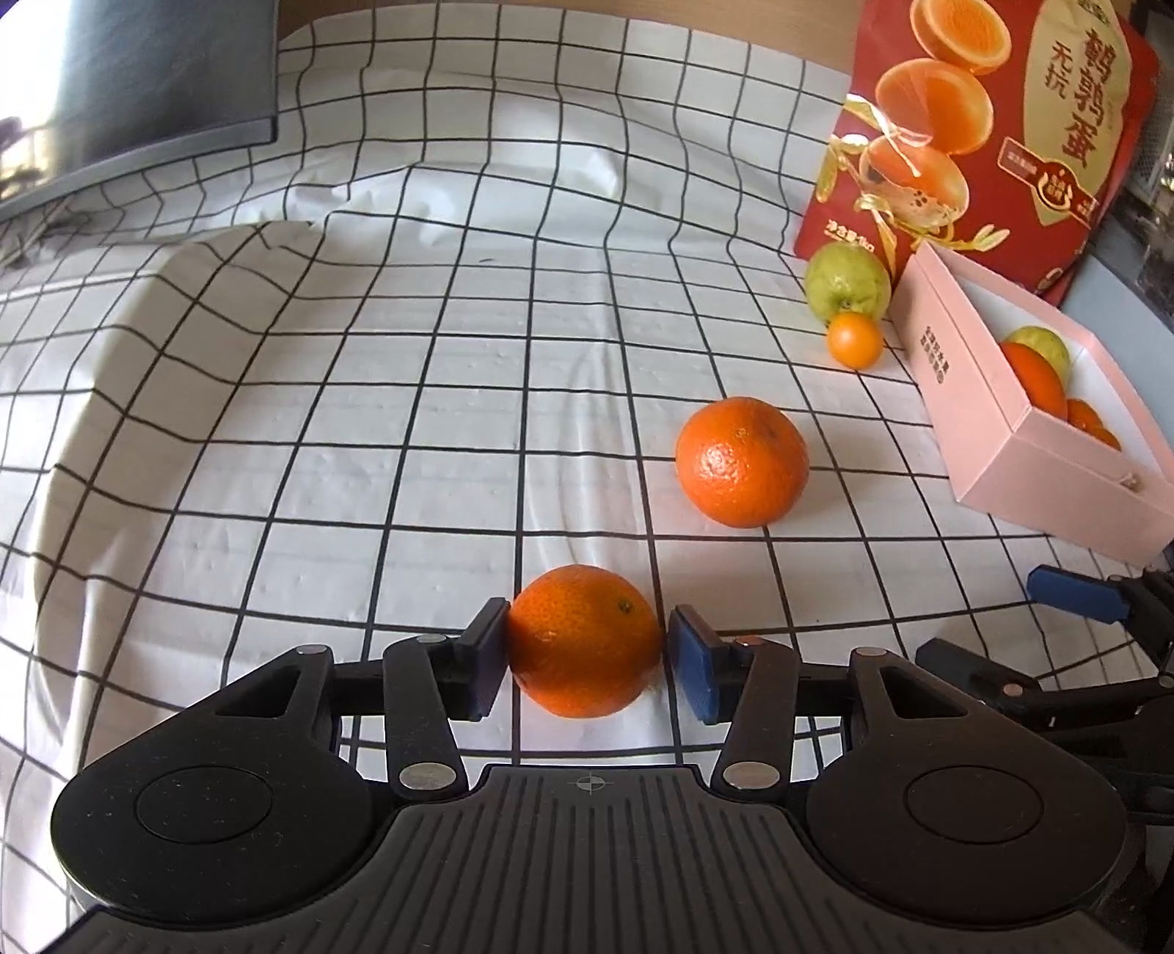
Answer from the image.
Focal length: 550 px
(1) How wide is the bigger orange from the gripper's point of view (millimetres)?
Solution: 45 millimeters
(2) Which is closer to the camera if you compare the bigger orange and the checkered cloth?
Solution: The bigger orange
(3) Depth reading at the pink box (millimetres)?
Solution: 196 millimeters
